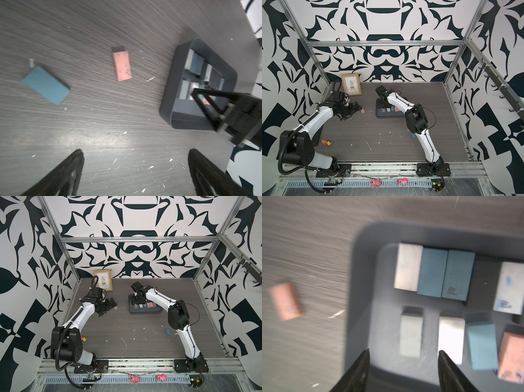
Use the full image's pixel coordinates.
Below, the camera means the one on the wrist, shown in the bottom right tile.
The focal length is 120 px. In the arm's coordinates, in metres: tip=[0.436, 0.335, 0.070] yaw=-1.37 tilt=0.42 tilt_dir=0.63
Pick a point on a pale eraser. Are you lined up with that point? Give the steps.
Pale eraser: at (410, 335)
Going straight down, the gripper lands at: (413, 334)
Offset right in the image ≈ -0.003 m
Offset up in the image ≈ -0.001 m
Image right, in the arm's axes = (cos(yaw), sin(yaw)) = (cos(-1.37), sin(-1.37)) = (0.199, -0.980)
Image up, in the arm's axes = (-sin(yaw), cos(yaw)) = (0.980, 0.199)
Move = offset right × image right + offset up × image up = -0.003 × (0.199, -0.980) + (-0.001) × (0.980, 0.199) = (-0.002, 0.003) m
Target = tip + move = (0.436, 0.335) + (-0.002, 0.003) = (0.434, 0.338) m
Length of the move = √((-0.002)² + 0.003²) = 0.004 m
Lined up (within 0.02 m)? 0.004 < 0.02, so yes
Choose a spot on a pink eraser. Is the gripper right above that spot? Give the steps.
Pink eraser: at (286, 301)
Going straight down, the gripper lands at: (413, 334)
Offset right in the image ≈ -0.172 m
Offset up in the image ≈ 0.028 m
Image right, in the arm's axes = (cos(yaw), sin(yaw)) = (cos(-1.37), sin(-1.37)) = (0.199, -0.980)
Image up, in the arm's axes = (-sin(yaw), cos(yaw)) = (0.980, 0.199)
Move = offset right × image right + offset up × image up = -0.172 × (0.199, -0.980) + 0.028 × (0.980, 0.199) = (-0.007, 0.174) m
Target = tip + move = (0.436, 0.335) + (-0.007, 0.174) = (0.429, 0.509) m
Length of the move = √((-0.007)² + 0.174²) = 0.174 m
Lined up (within 0.02 m)? 0.174 ≥ 0.02, so no
